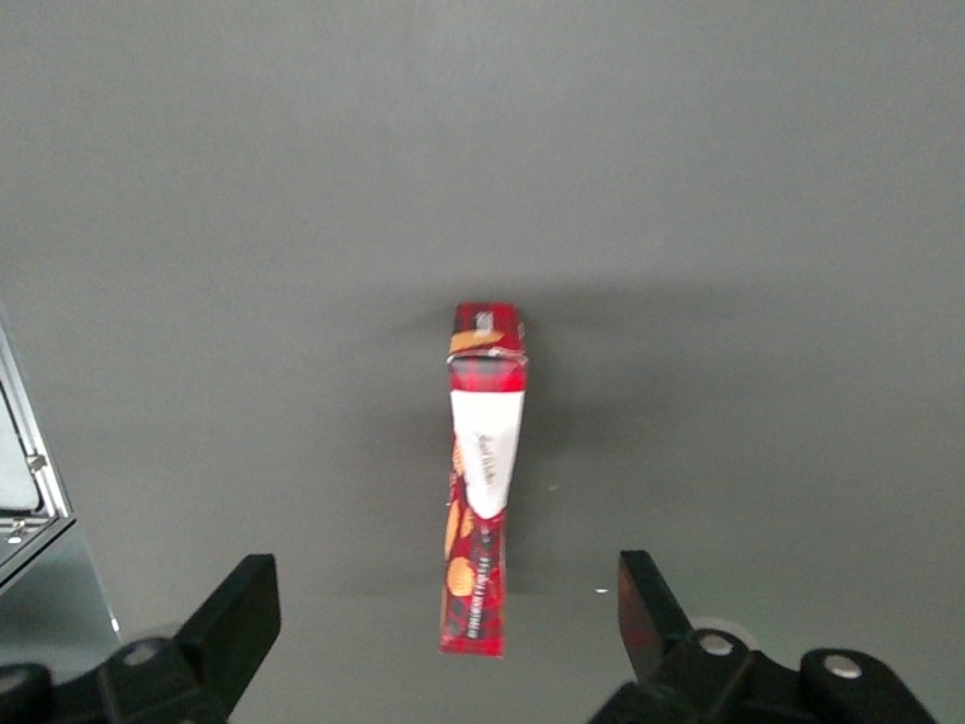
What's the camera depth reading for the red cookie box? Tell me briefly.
About 309 millimeters from the camera.
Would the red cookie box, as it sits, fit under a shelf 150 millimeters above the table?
yes
